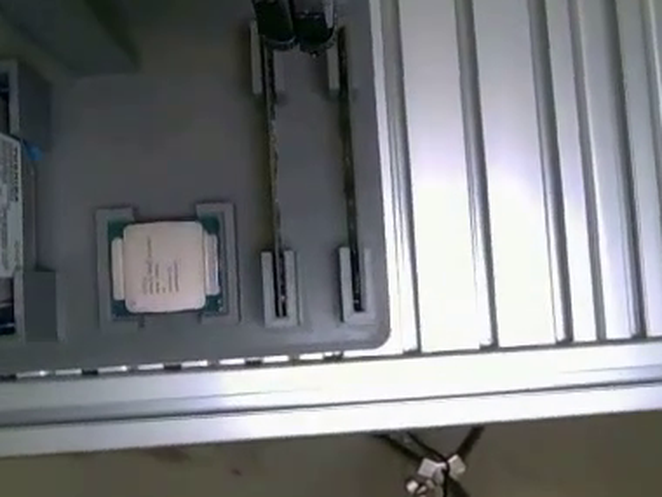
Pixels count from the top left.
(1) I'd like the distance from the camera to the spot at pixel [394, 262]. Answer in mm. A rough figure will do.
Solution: 348 mm
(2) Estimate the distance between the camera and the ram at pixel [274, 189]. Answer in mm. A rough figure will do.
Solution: 332 mm
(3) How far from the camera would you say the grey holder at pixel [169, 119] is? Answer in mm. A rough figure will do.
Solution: 341 mm
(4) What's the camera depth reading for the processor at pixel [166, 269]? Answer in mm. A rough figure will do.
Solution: 324 mm
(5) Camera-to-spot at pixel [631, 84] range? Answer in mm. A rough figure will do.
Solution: 353 mm
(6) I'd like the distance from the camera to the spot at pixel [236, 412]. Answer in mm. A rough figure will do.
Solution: 342 mm
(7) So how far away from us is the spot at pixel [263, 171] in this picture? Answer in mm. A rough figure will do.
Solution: 339 mm
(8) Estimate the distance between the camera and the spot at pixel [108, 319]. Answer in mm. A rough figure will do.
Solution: 326 mm
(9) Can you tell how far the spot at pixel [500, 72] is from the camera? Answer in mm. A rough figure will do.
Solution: 353 mm
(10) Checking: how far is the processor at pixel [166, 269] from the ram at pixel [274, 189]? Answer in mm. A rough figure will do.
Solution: 63 mm
